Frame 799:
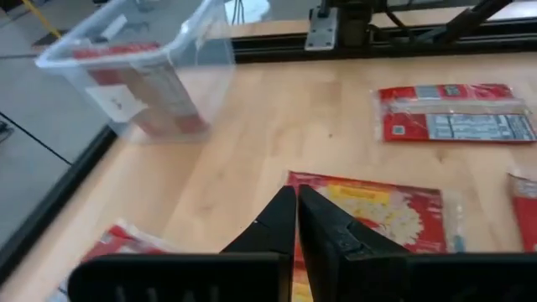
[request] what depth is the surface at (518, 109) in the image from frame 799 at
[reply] 325 millimetres
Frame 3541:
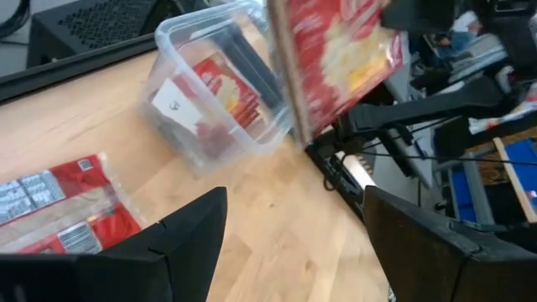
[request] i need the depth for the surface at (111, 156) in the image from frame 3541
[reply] 341 millimetres
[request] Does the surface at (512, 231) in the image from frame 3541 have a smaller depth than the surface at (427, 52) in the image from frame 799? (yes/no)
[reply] no
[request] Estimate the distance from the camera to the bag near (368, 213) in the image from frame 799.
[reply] 268 millimetres
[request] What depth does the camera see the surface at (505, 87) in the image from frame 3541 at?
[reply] 484 millimetres
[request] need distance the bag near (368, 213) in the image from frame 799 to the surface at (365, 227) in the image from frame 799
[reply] 216 millimetres
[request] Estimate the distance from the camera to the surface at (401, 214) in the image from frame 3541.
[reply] 78 millimetres
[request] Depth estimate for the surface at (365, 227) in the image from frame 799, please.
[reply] 69 millimetres
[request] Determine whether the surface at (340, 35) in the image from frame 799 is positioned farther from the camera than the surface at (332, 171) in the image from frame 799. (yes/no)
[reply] yes
